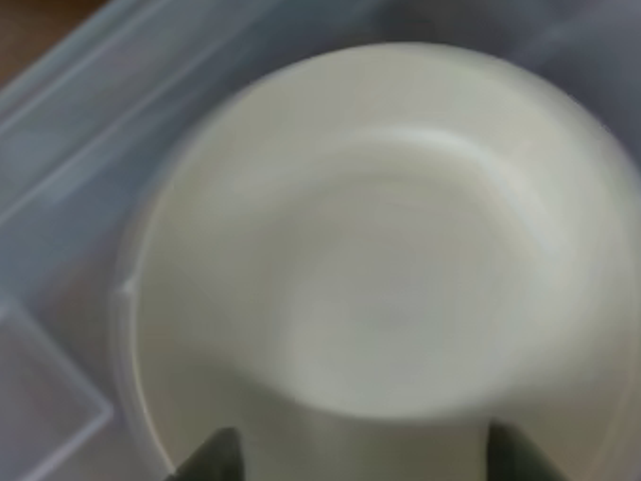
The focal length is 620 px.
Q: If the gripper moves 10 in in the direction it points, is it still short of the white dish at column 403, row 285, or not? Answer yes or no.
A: no
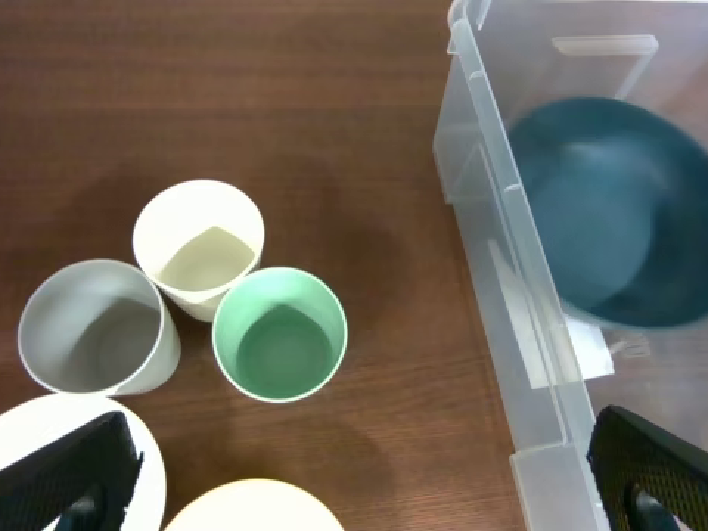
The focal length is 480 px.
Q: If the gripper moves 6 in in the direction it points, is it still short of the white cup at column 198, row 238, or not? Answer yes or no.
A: yes
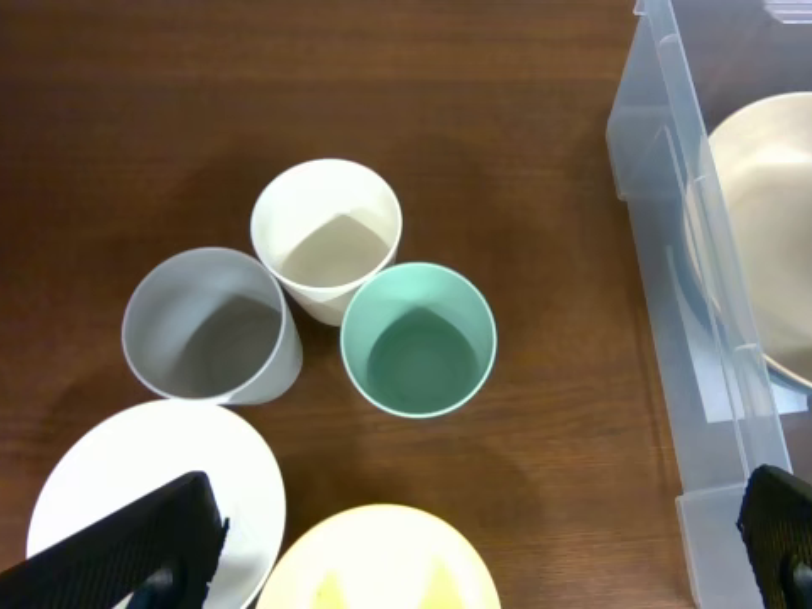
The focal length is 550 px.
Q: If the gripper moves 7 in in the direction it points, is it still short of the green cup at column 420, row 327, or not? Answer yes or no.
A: yes
